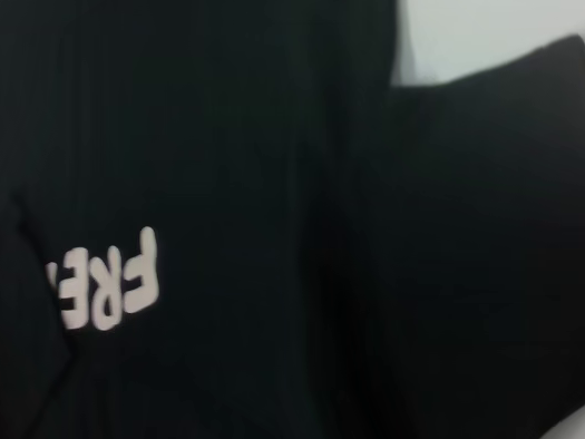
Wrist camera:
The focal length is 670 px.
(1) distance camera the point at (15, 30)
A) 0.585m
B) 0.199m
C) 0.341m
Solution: A)
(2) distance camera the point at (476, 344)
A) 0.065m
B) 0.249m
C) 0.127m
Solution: B)
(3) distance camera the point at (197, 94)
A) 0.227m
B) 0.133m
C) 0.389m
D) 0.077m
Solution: C)
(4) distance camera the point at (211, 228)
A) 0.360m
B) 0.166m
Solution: A)
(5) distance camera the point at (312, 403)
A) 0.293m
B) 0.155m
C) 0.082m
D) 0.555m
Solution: A)
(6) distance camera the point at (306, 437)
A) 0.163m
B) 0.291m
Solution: B)
